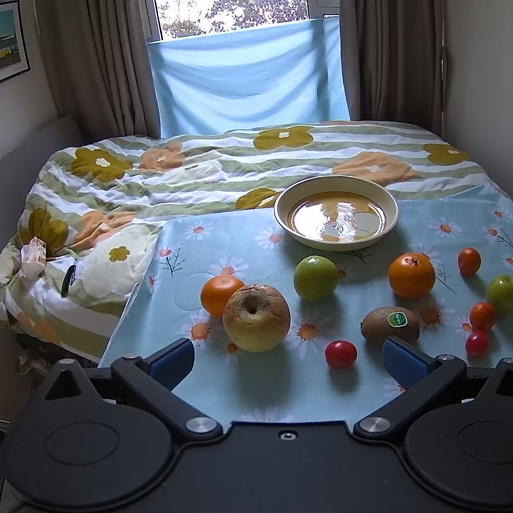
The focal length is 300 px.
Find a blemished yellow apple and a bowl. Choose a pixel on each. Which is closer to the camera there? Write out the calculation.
Blemished yellow apple: at (256, 316), depth ≈ 28.8 cm
Bowl: at (333, 219), depth ≈ 47.0 cm
Comparison: 28.8 < 47.0
Closer: blemished yellow apple
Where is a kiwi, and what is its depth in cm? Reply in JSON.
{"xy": [377, 328], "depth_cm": 29.6}
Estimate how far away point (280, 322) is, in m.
0.29
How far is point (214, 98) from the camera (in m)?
1.46
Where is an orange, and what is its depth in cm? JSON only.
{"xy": [412, 273], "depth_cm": 32.6}
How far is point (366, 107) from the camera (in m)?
1.44
